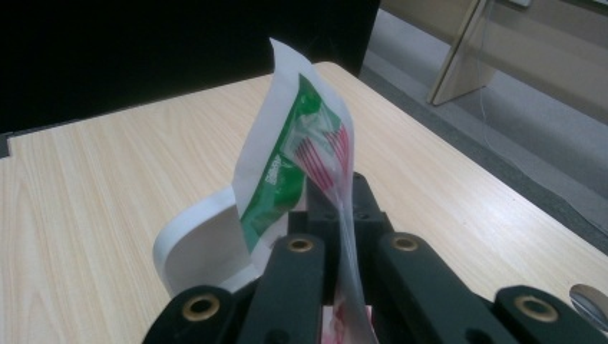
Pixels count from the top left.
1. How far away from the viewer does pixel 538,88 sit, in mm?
About 1280 mm
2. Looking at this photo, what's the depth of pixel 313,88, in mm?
About 95 mm
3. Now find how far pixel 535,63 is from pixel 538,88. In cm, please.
About 10.0 cm
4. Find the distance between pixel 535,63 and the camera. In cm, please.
About 125.5 cm
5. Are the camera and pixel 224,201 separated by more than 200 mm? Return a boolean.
False
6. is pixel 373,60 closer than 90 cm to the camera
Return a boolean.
False
